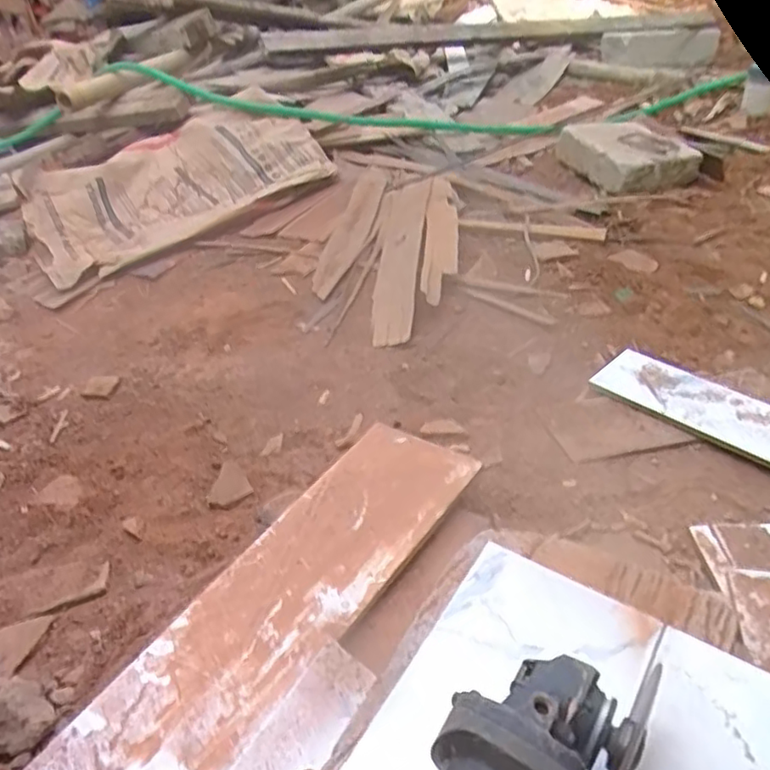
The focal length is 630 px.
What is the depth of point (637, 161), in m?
1.28
